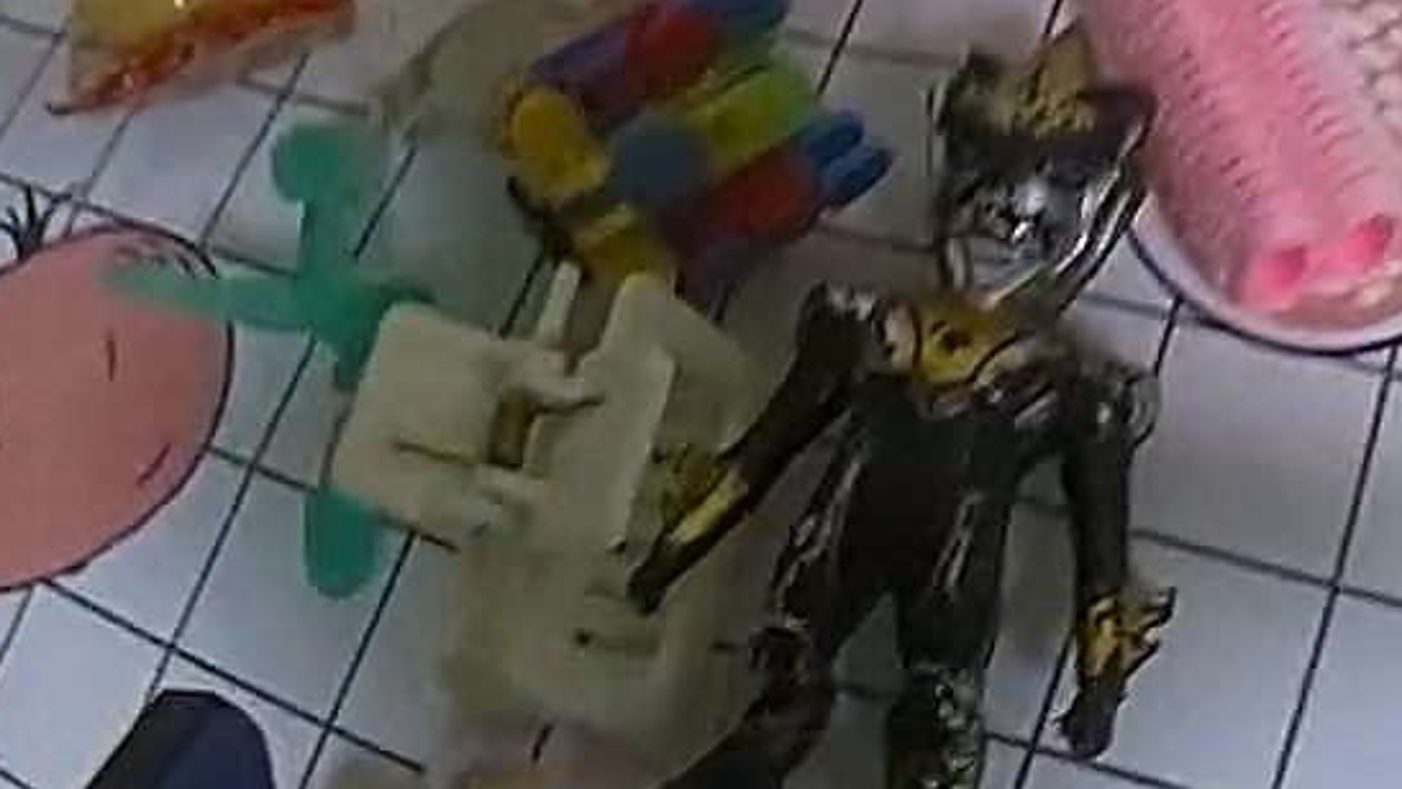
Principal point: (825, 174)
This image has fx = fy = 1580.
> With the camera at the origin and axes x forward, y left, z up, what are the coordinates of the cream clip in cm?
(15.3, 3.1, -2.2)
